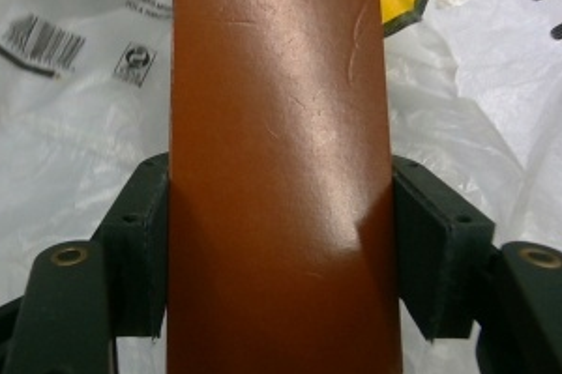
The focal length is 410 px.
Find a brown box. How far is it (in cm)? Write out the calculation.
Pixel: (280, 120)
Edges: (171, 157), (390, 157)
Apparent size = 390 - 171 = 219 px
Actual size ≈ 4.8 cm
Distance = focal length × actual size / apparent size = 410 × 4.8 / 219 = 9.0 cm
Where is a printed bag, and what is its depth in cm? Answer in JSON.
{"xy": [14, 120], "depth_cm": 17.9}
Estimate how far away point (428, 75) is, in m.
0.223
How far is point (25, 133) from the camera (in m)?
0.178
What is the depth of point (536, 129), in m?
0.227
